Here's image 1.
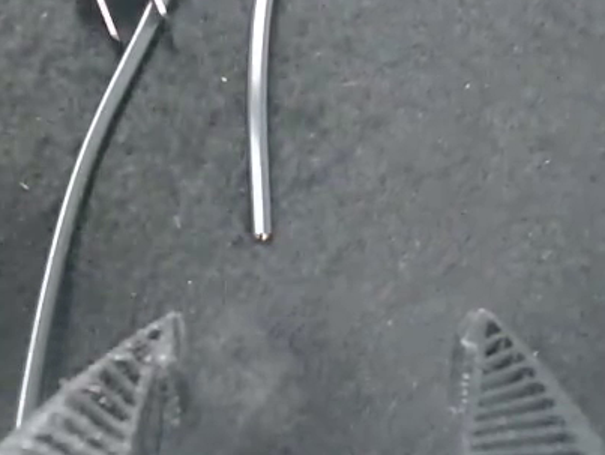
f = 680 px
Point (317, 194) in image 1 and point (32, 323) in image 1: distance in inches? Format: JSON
{"result_in": 2.9}
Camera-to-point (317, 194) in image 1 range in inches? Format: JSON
{"result_in": 6.6}
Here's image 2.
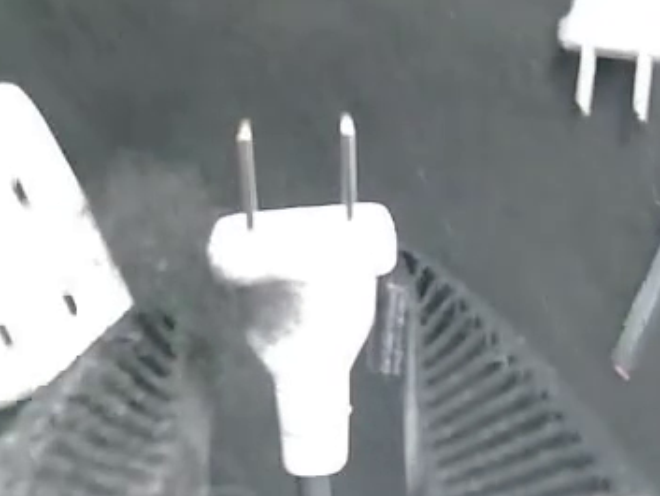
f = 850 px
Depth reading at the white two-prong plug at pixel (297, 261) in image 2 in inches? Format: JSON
{"result_in": 4.5}
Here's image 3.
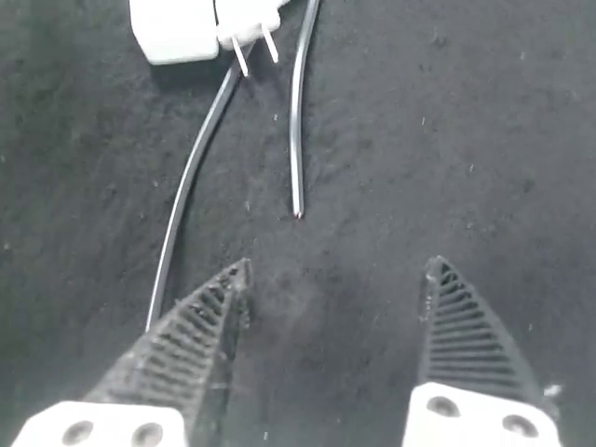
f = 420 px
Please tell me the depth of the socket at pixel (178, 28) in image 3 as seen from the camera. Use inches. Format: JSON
{"result_in": 6.1}
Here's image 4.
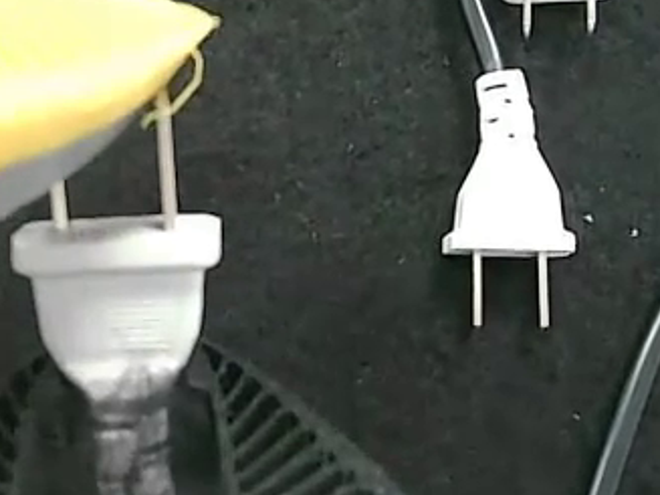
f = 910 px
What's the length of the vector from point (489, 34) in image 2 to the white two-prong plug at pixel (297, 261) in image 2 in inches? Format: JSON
{"result_in": 3.9}
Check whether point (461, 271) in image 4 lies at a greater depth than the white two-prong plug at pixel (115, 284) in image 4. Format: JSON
{"result": true}
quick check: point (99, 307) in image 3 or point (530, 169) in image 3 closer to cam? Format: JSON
{"result": "point (99, 307) in image 3"}
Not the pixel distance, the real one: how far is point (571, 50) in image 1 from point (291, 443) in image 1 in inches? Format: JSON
{"result_in": 4.9}
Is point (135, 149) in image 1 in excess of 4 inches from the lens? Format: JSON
{"result": true}
